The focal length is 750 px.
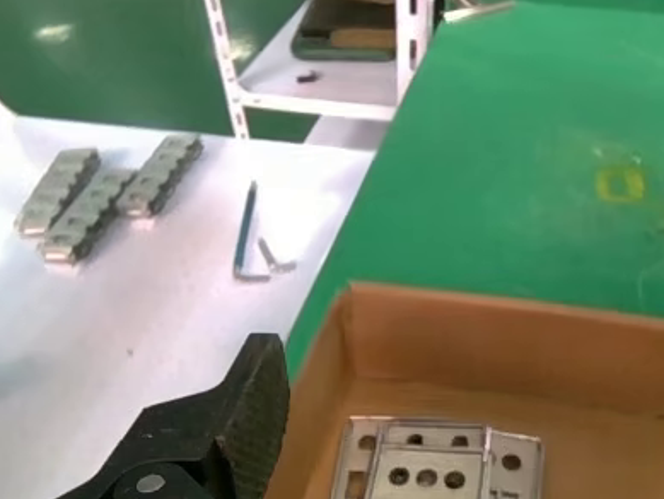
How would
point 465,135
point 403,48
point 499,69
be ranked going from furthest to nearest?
point 403,48 → point 499,69 → point 465,135

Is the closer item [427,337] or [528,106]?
[427,337]

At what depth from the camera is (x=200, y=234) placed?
647 mm

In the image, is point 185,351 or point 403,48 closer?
point 185,351

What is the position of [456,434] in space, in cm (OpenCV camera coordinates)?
(5.3, 7.8, 30.6)

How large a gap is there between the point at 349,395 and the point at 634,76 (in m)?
0.381

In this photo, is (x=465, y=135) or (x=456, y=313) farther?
(x=465, y=135)

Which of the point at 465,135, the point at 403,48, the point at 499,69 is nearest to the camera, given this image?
the point at 465,135

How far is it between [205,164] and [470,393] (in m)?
0.462

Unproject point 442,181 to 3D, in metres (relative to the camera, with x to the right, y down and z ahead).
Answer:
(0.071, -0.043, 0.472)

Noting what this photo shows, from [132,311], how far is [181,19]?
6.929 feet

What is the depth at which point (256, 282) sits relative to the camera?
587 mm

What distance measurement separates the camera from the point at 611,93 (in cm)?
54.7

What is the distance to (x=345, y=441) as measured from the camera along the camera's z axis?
316 mm

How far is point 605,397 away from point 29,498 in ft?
1.106

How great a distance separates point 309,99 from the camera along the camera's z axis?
1.563 m

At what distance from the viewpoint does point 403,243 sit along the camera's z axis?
0.428 m

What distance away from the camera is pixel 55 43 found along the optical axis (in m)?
2.466

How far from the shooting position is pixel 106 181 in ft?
2.307

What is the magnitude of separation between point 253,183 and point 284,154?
58mm

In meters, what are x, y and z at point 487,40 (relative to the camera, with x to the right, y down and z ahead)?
(0.133, -0.178, 0.633)

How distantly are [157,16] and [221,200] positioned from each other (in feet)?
6.546

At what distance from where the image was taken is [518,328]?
0.305 metres
